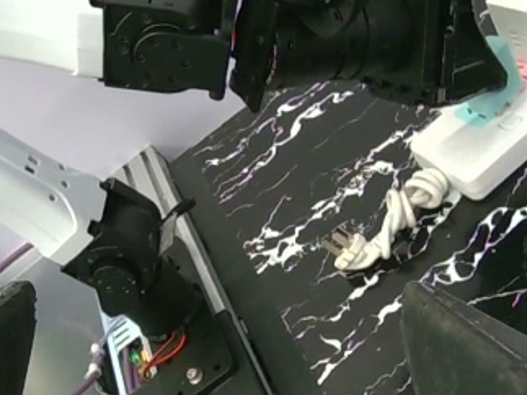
Is the power strip's pixel x-coordinate greater than half the image width? Yes.
Nudging the power strip sideways with fingers on its left side in the camera's view: away from the gripper or toward the gripper? Away from the gripper.
